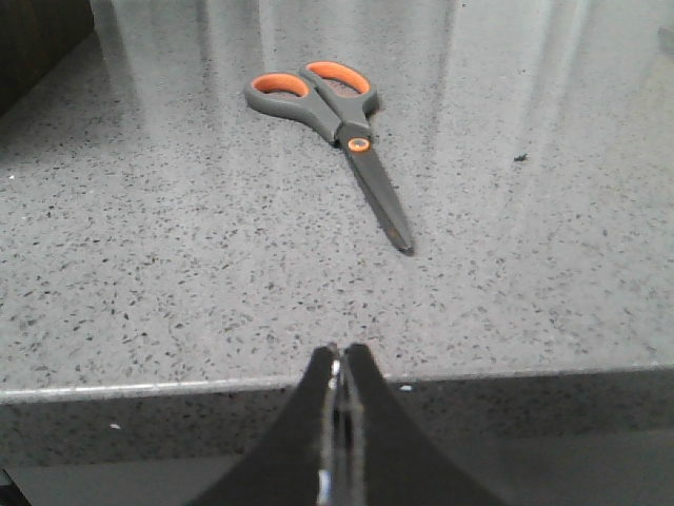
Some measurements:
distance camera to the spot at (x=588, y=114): 32.3 centimeters
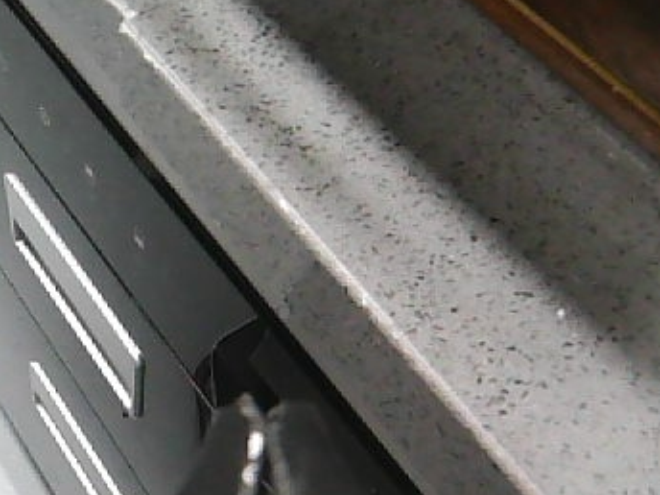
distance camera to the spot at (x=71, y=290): 58.7 centimeters
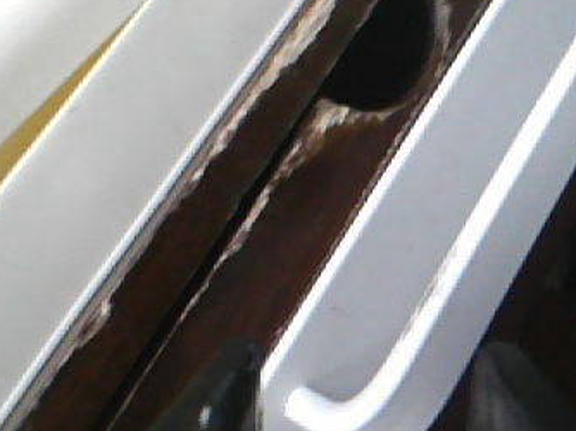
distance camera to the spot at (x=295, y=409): 18.1 centimeters
